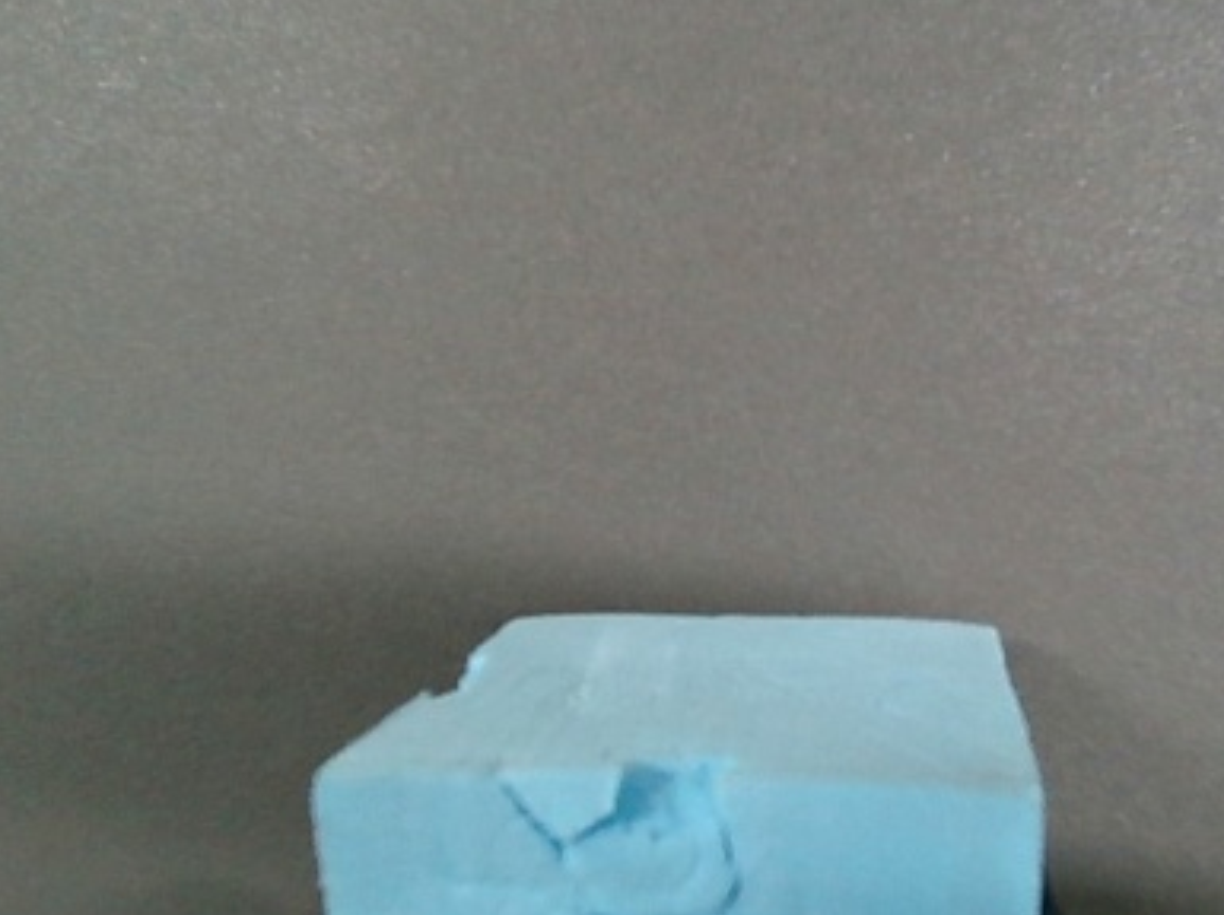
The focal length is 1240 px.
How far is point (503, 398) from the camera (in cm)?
16.7
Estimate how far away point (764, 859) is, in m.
0.101
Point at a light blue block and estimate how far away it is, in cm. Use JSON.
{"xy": [701, 872], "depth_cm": 10.2}
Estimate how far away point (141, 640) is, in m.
0.169
